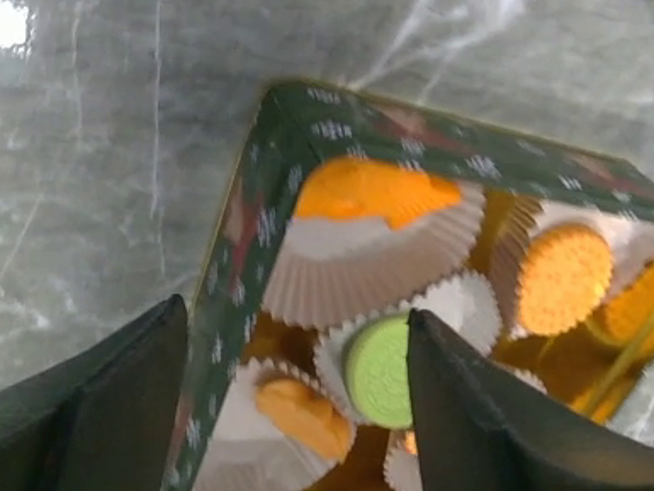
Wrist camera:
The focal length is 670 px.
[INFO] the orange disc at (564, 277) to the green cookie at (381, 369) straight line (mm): 83
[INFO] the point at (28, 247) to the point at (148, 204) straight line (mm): 41
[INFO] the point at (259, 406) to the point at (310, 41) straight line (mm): 146
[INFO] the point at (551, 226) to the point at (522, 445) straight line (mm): 207
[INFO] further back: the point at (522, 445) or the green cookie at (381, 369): green cookie at (381, 369)
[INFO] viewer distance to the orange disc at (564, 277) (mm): 269
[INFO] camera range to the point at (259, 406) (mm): 270
